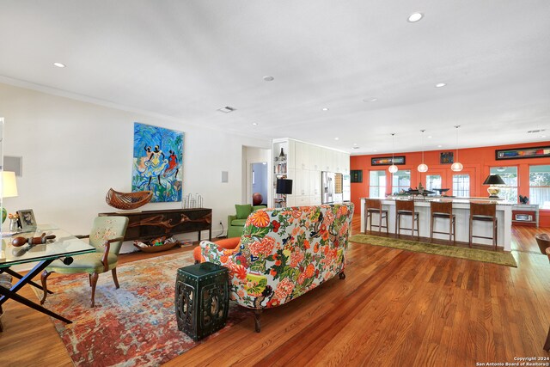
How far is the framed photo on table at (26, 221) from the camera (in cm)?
295.5
